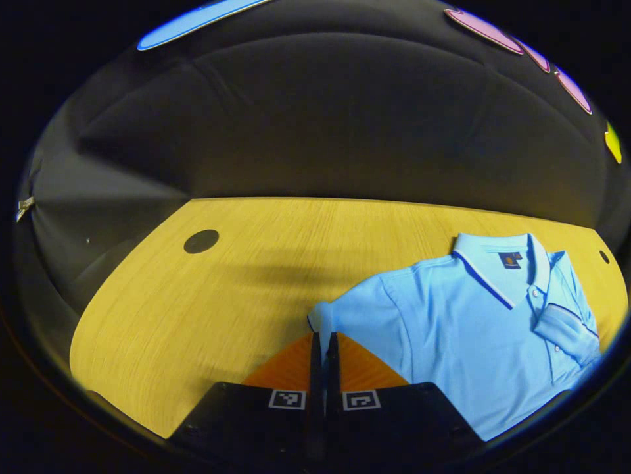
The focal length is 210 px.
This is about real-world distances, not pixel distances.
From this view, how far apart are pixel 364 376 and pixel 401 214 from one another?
0.236m

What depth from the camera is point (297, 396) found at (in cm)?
6.0

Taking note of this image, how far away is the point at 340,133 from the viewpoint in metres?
0.209

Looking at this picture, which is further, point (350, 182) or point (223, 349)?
point (350, 182)

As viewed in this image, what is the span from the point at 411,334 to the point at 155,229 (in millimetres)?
392

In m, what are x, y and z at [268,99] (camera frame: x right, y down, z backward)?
(-0.053, -0.163, -0.174)

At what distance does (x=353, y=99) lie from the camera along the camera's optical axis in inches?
6.58

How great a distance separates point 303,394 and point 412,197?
28.6cm

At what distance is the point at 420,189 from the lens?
0.256 metres

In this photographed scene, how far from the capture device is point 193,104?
170mm

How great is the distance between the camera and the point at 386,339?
13.5cm

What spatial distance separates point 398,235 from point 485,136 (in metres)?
0.182

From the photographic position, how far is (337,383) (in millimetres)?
75

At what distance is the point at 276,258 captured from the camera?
0.720 ft

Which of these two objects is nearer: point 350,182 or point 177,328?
point 177,328

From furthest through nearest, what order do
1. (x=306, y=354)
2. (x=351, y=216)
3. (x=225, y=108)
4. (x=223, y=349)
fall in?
(x=351, y=216)
(x=225, y=108)
(x=223, y=349)
(x=306, y=354)

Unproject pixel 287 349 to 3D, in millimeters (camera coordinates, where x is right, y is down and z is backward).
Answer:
(-18, 76, -110)

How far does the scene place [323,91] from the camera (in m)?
0.163

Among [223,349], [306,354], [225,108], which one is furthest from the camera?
[225,108]

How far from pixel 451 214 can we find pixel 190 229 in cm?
37.5

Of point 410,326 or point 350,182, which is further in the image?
point 350,182

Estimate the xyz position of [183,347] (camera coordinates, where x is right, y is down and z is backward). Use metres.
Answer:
(-0.118, 0.107, -0.133)

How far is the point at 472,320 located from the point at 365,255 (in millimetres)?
132
